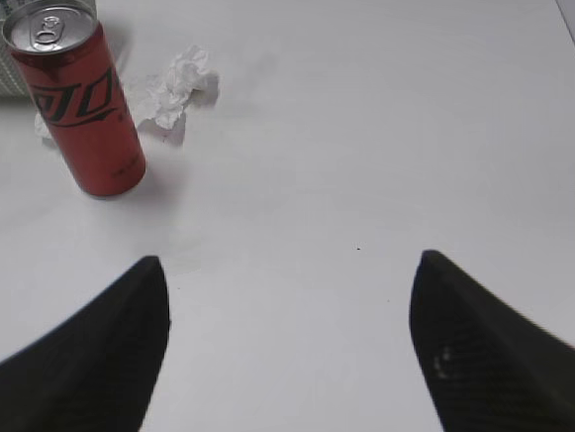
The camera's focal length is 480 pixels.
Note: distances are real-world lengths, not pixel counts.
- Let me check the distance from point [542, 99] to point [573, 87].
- 0.041 meters.
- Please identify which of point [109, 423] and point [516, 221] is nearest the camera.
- Point [109, 423].
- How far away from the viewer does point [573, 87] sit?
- 0.477 meters.
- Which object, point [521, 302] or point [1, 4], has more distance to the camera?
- Point [1, 4].
